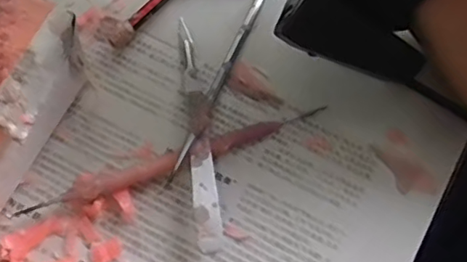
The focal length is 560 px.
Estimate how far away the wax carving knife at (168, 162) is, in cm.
29.3
